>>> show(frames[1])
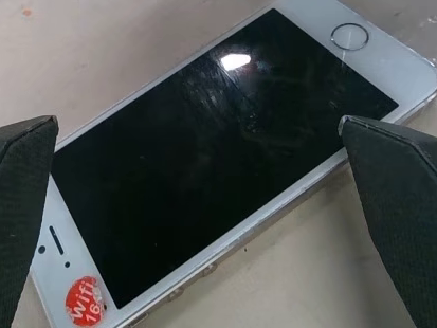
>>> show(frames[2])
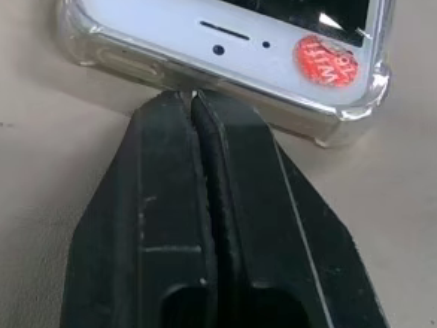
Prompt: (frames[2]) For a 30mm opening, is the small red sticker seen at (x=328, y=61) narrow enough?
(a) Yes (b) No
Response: (a) Yes

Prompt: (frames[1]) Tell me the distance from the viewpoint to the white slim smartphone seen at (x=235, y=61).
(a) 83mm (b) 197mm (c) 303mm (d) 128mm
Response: (d) 128mm

